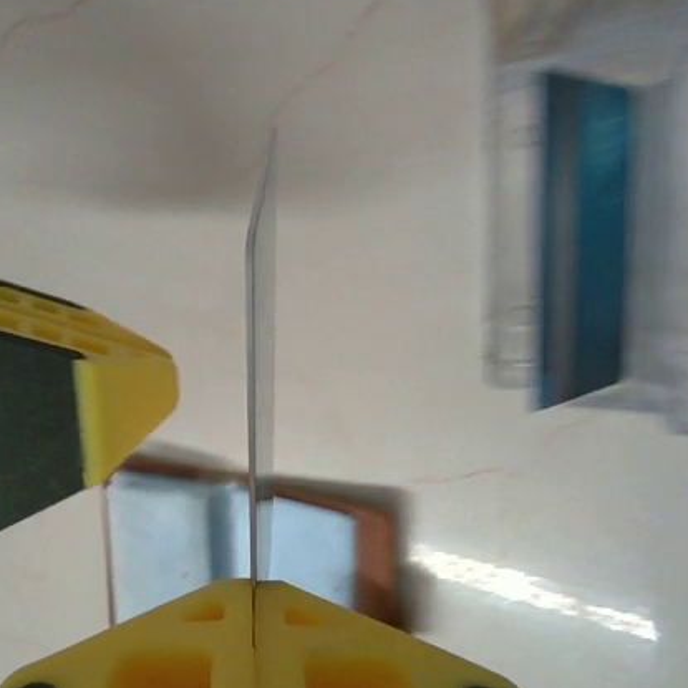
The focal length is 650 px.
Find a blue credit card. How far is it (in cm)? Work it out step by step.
Pixel: (589, 121)
Edge pixels: (583, 394), (589, 79)
Size in the image = √((589 − 583)² + (394 − 79)²) = 315 px
Physical size ≈ 8.7 cm
Distance from the camera = focal length × physical size / size in the image = 650 × 8.7 / 315 = 18.0 cm
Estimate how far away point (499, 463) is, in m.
0.25
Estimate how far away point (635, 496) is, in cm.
22.7
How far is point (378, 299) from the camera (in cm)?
25.8
